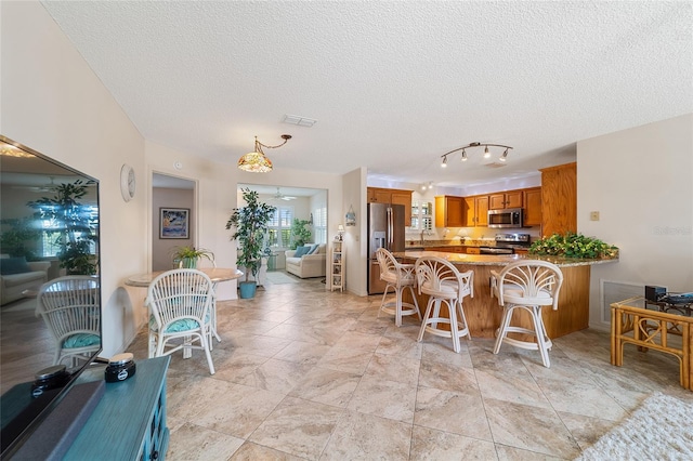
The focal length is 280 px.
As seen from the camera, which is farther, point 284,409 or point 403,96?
point 403,96

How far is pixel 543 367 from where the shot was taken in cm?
261

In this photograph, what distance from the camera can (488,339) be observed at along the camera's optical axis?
3.32 metres

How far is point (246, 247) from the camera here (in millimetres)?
5434

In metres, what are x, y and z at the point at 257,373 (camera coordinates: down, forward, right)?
(1.27, 2.49, -0.79)

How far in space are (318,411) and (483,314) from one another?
2314 millimetres

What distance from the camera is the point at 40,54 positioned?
1540mm

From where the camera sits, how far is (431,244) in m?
7.43

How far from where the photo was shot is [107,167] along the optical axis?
8.46 feet

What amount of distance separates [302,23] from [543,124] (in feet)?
9.77

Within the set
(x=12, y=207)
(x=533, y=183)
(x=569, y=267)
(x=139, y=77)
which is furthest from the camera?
(x=533, y=183)

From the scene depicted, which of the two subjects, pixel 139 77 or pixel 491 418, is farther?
pixel 139 77

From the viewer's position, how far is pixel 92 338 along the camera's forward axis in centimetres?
138

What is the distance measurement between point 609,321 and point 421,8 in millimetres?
4150

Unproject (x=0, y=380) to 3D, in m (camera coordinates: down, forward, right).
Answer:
(0.42, 0.80, -0.98)

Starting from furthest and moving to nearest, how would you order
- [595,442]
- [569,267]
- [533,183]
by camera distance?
[533,183]
[569,267]
[595,442]

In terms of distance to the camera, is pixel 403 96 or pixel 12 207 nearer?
pixel 12 207

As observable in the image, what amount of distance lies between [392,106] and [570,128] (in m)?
2.28

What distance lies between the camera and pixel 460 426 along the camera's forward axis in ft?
5.95

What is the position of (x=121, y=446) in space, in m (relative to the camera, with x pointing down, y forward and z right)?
(0.76, 0.99, -0.79)

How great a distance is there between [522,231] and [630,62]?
16.6ft

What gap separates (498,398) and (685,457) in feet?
3.00

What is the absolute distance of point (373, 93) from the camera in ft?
8.25
